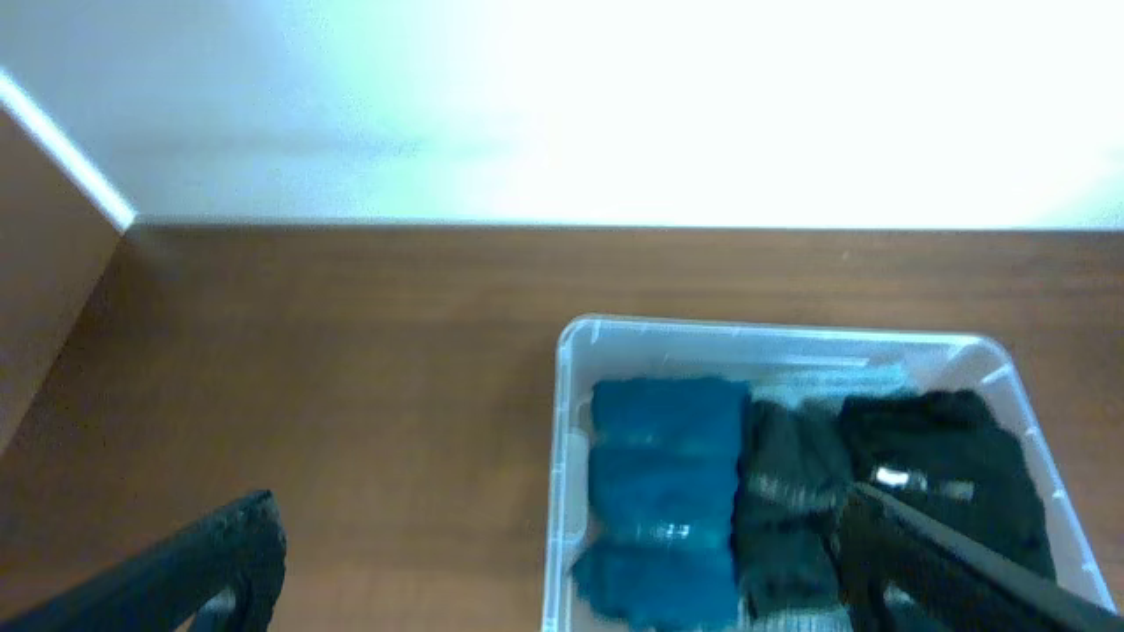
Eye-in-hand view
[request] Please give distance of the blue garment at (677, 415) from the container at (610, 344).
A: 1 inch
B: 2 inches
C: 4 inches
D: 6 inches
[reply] C
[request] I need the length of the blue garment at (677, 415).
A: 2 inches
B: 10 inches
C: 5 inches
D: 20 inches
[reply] C
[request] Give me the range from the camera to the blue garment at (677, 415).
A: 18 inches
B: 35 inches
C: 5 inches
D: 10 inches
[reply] A
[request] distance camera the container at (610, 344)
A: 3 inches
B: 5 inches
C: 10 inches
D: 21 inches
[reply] D
